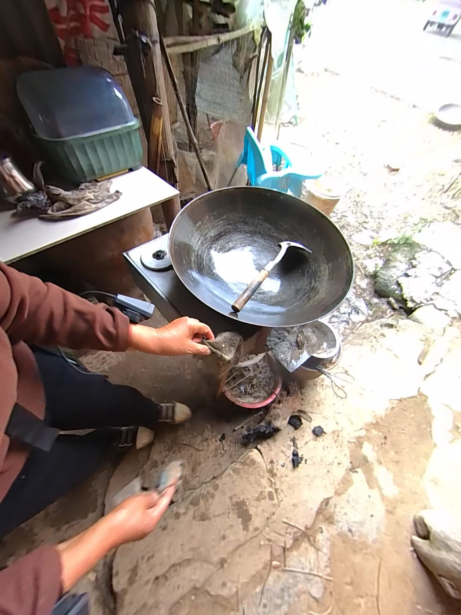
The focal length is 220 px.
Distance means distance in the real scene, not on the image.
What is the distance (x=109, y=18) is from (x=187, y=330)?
3.298 feet

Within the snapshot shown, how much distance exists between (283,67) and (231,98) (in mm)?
759

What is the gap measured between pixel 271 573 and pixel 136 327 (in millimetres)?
1007

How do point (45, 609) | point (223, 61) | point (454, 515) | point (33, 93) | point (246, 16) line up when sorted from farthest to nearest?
point (223, 61)
point (246, 16)
point (454, 515)
point (33, 93)
point (45, 609)

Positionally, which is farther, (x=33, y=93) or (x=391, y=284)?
(x=391, y=284)

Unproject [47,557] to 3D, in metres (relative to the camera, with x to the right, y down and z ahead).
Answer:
(-0.257, 0.352, 0.304)

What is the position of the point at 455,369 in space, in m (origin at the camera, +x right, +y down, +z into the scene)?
(1.203, 0.331, 1.155)

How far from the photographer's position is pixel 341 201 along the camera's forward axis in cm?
202.7

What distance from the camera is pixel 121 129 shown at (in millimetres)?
716

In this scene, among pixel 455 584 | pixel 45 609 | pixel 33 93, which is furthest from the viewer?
pixel 455 584

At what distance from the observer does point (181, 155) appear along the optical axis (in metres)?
1.23

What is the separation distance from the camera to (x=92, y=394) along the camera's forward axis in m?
0.58

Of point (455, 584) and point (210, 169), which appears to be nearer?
point (455, 584)

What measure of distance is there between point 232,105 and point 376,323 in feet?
6.39

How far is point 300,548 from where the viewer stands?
78.3cm

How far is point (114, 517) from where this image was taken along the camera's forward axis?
1.178 ft

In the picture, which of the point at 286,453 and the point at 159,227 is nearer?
the point at 286,453

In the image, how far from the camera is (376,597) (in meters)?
0.73

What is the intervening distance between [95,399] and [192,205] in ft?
2.03

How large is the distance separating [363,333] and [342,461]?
756mm

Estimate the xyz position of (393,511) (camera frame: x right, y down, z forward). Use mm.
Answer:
(637, 800, 847)

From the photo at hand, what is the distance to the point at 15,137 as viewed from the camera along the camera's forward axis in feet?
2.13

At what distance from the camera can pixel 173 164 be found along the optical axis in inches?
38.17
